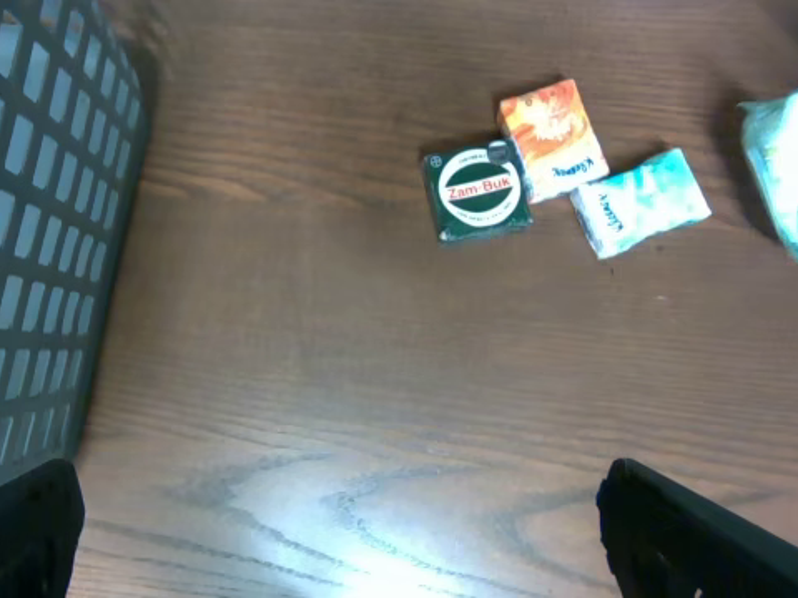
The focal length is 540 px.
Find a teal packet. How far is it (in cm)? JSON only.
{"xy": [647, 200], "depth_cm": 35.4}
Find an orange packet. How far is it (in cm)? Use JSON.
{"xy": [542, 115], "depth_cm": 37.2}
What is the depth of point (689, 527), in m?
0.070
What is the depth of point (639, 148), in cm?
39.2
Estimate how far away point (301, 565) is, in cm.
37.3
